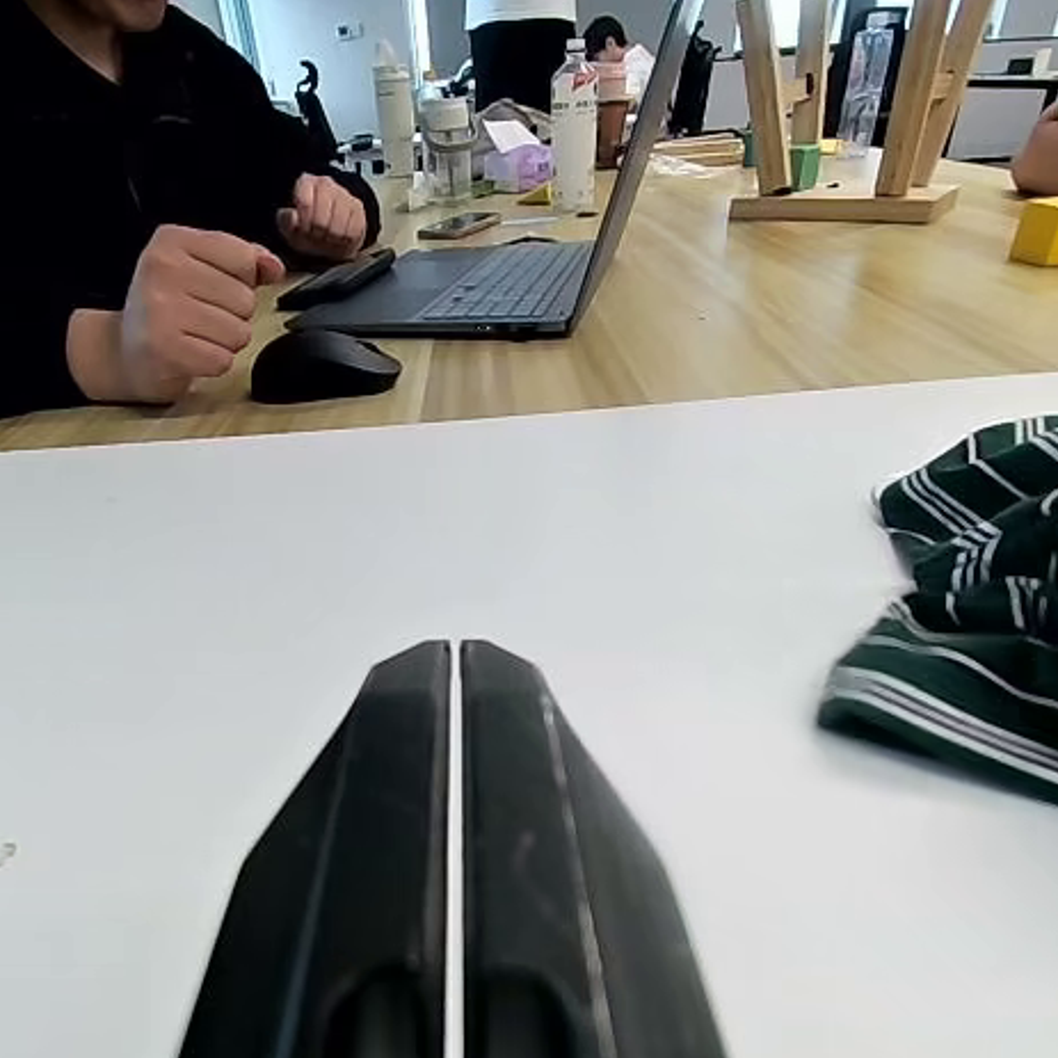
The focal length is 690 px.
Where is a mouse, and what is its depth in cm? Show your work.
Pixel: (327, 366)
Opposite edges: (252, 371), (390, 357)
Size in pixels = √((390 - 252)² + (371 - 357)²) = 139 px
Real size ≈ 8.8 cm
Depth = focal length × real size / size in pixels = 690 × 8.8 / 139 = 43.7 cm
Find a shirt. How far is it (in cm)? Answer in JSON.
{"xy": [1022, 613], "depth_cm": 18.0}
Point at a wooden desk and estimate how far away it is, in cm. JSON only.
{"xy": [759, 314], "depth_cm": 46.6}
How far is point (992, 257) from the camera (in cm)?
52.7
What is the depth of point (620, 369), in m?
0.41
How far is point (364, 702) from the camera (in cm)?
7.7
